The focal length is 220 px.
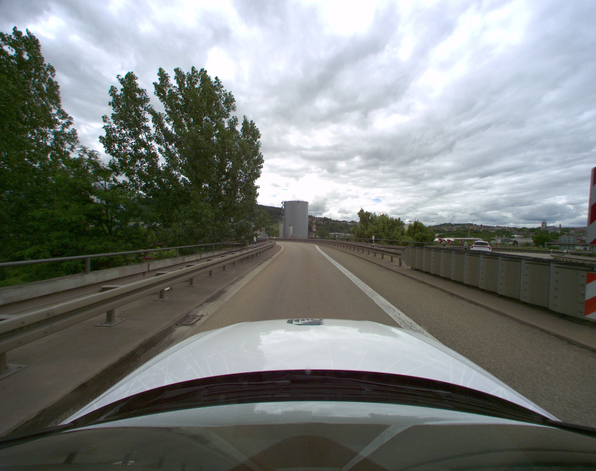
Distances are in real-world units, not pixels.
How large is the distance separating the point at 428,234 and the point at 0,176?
43630 mm

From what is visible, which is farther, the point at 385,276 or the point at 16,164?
the point at 16,164

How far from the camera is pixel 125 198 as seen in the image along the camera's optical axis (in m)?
10.7

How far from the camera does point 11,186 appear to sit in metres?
9.03

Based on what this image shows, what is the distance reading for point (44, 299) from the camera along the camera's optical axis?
356 cm

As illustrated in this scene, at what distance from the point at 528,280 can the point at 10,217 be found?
17.5 metres

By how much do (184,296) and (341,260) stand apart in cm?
938

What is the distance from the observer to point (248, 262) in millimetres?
11933

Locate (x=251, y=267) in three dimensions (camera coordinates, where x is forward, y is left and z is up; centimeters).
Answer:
(1020, 232, -150)

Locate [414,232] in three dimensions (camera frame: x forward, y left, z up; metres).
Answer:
(38.56, -19.38, 0.24)

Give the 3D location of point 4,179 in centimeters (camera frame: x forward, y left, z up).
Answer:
(901, 1204, 218)

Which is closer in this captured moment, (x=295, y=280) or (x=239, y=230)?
(x=295, y=280)

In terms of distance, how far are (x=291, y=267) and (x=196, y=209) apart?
5250 mm

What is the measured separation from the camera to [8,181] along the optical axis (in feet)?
29.8

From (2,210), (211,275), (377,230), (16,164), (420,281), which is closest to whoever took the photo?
(420,281)

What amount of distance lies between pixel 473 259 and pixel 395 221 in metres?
24.9

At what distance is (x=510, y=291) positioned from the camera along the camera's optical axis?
4635 mm

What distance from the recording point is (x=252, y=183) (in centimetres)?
1501

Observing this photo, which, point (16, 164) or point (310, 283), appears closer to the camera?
point (310, 283)

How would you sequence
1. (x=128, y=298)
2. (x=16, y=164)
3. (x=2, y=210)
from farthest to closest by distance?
(x=2, y=210)
(x=16, y=164)
(x=128, y=298)

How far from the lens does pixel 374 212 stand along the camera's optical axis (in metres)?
29.6

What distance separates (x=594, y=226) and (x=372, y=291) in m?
4.06

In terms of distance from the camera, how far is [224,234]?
41.3ft
